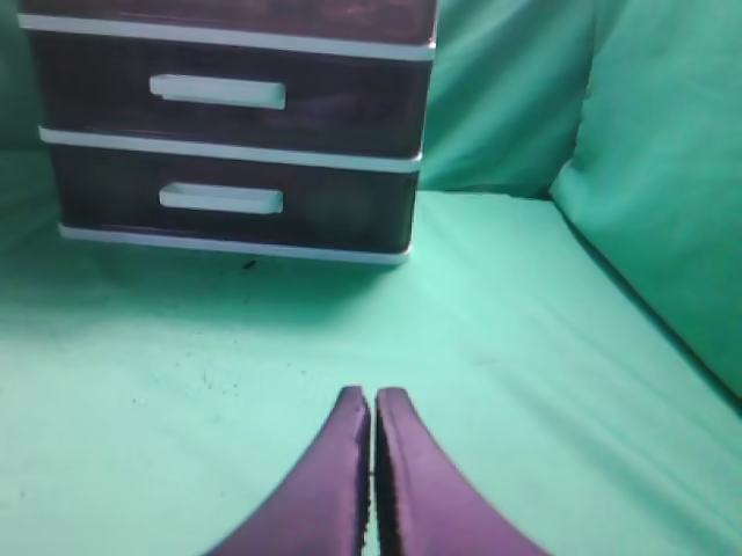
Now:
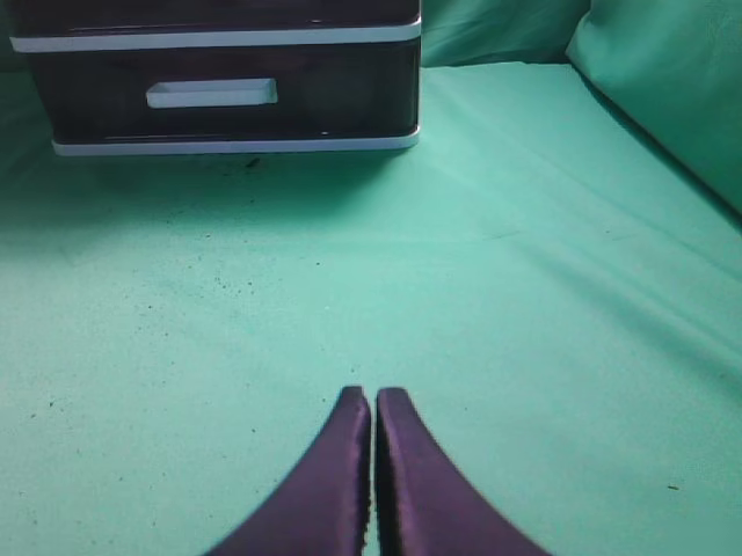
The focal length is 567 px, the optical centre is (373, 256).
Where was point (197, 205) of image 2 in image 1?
[192, 301]
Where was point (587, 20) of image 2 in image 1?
[569, 165]
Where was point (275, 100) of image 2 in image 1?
[280, 210]
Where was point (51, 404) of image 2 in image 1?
[23, 495]
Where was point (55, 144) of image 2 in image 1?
[60, 225]
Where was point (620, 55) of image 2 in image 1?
[597, 203]
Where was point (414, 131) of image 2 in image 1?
[405, 250]
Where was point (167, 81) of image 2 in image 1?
[181, 183]
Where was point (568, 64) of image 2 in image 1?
[550, 201]
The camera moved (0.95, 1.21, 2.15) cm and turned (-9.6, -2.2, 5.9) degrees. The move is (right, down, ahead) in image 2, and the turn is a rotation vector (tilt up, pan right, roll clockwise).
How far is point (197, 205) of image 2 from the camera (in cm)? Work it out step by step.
In image 1: (192, 301)
Lens distortion: small
With the camera's turn undone = (192, 301) rotated by (9.6, 2.2, -5.9) degrees = (217, 223)
Parallax in x = 217 - 197 = 20 px
Pixels from centre = 217 - 373 = -156 px
Depth = (focal length * move right - pixels from centre * move ahead) / parallax = (567 * 0.95 - (-156) * 2.15) / 20 = (538.65 - (-335.4)) / 20 = 874.05 / 20 = 43.7 cm
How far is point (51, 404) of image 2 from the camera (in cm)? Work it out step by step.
In image 1: (23, 495)
Lens distortion: small
With the camera's turn undone = (23, 495) rotated by (9.6, 2.2, -5.9) degrees = (91, 416)
Parallax in x = 91 - 51 = 40 px
Pixels from centre = 91 - 373 = -282 px
Depth = (focal length * move right - pixels from centre * move ahead) / parallax = (567 * 0.95 - (-282) * 2.15) / 40 = (538.65 - (-606.3)) / 40 = 1144.95 / 40 = 28.6 cm
